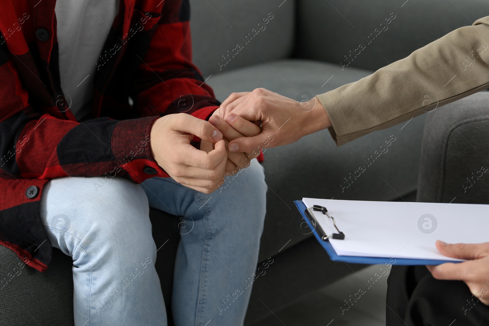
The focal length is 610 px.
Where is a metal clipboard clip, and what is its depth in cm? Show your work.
Position in the image: (318, 226)
Endpoints: (308, 207), (338, 239)
Span in pixels = √((338 - 308)² + (239 - 207)²) = 44 px
Physical span ≈ 6.5 cm
Distance = focal length · physical span / span in pixels = 610 · 6.5 / 44 = 90.1 cm
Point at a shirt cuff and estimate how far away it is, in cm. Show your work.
Position in the image: (135, 149)
Endpoints: (129, 119), (141, 181)
Span in pixels = √((141 - 129)² + (181 - 119)²) = 63 px
Physical span ≈ 10.7 cm
Distance = focal length · physical span / span in pixels = 610 · 10.7 / 63 = 103.6 cm
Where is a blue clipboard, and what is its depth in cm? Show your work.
Position in the image: (361, 259)
Endpoints: (294, 202), (455, 262)
Span in pixels = √((455 - 294)² + (262 - 202)²) = 172 px
Physical span ≈ 23.5 cm
Distance = focal length · physical span / span in pixels = 610 · 23.5 / 172 = 83.3 cm
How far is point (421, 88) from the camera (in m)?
1.09
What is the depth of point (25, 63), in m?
1.07
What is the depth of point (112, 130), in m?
1.05
